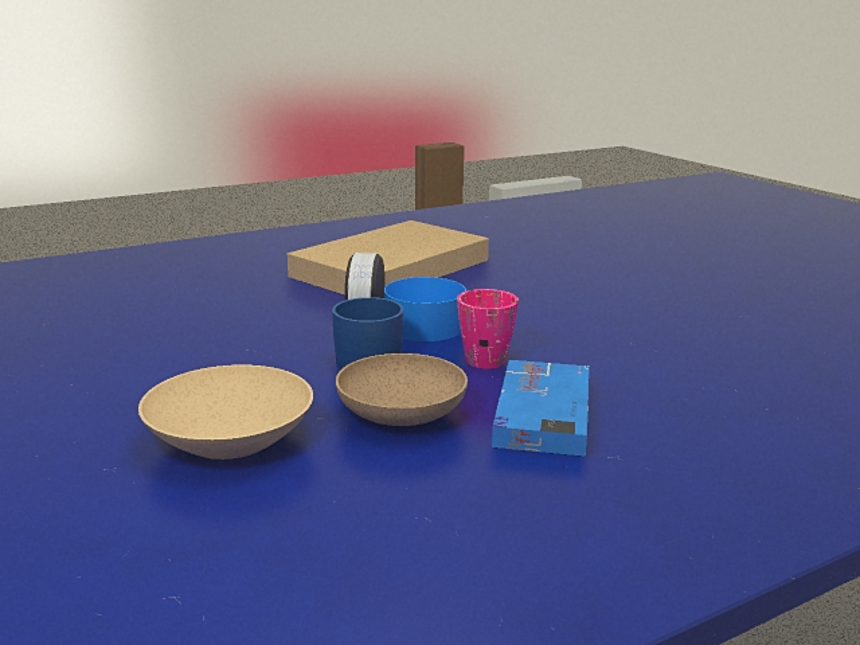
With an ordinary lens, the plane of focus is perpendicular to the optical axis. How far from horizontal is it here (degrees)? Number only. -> 69
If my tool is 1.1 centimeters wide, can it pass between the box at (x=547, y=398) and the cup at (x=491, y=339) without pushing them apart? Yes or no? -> yes
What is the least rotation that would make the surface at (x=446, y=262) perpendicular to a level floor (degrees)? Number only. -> 0
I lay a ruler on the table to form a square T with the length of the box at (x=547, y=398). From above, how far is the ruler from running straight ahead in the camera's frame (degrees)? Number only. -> 80
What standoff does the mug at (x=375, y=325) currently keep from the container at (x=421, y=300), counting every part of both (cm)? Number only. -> 1.4
